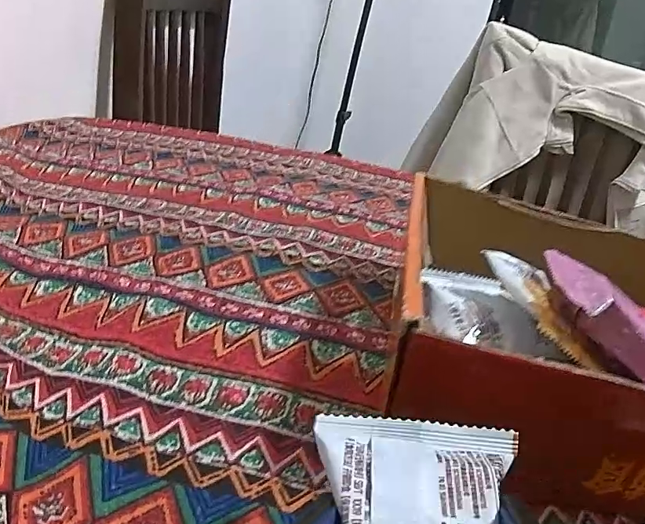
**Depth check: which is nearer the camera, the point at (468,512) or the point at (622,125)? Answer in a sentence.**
It's the point at (468,512).

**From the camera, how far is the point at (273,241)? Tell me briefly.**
Somewhere near 16.7 in.

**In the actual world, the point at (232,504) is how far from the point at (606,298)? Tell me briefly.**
~6.9 in

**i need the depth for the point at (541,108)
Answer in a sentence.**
I'd estimate 43.7 in.

